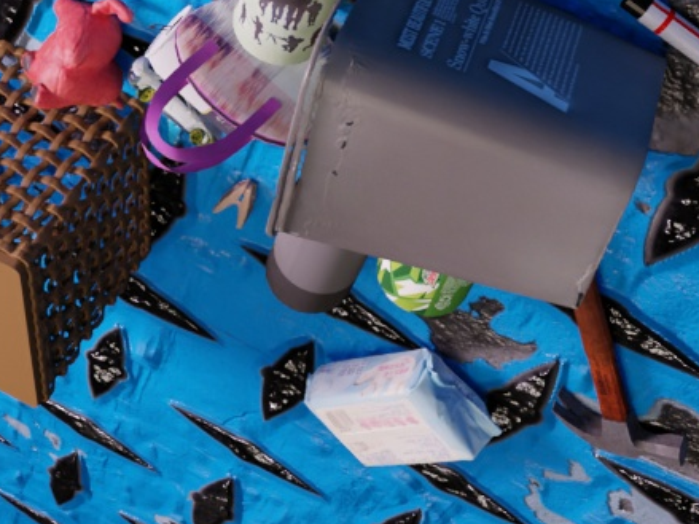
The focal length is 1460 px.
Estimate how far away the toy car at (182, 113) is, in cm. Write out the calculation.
Edges: (130, 66), (214, 140)
Actual size ≈ 9.9 cm
Size in pixels = √((214 - 130)² + (140 - 66)²) = 112 px
Distance from the camera = focal length · actual size / size in pixels = 1460 · 9.9 / 112 = 129.1 cm
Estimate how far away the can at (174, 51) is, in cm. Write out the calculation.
Edges: (186, 7), (206, 143)
Actual size ≈ 11.6 cm
Size in pixels = √((206 - 186)² + (143 - 7)²) = 137 px
Distance from the camera = focal length · actual size / size in pixels = 1460 · 11.6 / 137 = 123.6 cm
